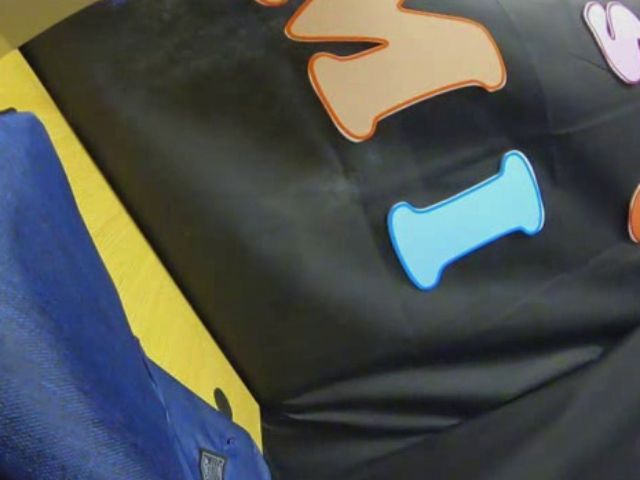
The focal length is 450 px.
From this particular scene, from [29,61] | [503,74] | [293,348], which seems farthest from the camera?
[293,348]

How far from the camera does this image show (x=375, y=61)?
1.857ft

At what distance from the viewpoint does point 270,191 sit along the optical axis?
24.24 inches

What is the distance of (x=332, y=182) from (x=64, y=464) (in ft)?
1.896

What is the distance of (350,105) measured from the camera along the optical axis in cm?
58.8

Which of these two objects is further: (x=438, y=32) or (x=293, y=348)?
(x=293, y=348)

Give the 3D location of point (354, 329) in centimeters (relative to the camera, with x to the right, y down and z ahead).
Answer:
(6.1, 16.6, 72.5)

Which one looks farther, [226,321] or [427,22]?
[226,321]

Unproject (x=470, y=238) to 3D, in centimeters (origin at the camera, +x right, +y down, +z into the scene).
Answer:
(25.0, -1.0, 70.4)

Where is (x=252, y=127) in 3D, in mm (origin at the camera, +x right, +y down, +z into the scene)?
(-83, -176, 581)

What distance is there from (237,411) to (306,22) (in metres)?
0.649

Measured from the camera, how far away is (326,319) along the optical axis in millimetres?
710

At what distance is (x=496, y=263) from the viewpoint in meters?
0.730

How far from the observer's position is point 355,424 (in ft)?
2.542

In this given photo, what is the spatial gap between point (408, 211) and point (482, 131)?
0.626ft

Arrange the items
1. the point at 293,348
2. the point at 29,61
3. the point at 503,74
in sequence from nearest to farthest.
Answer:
1. the point at 29,61
2. the point at 503,74
3. the point at 293,348

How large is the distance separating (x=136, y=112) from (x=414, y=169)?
1.325 feet

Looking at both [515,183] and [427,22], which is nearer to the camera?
[427,22]

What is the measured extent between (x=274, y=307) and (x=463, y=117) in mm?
447

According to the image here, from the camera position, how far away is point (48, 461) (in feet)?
0.239

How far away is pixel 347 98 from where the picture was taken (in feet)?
1.918

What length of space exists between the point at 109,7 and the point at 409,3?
0.410m

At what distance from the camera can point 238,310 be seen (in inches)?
26.63
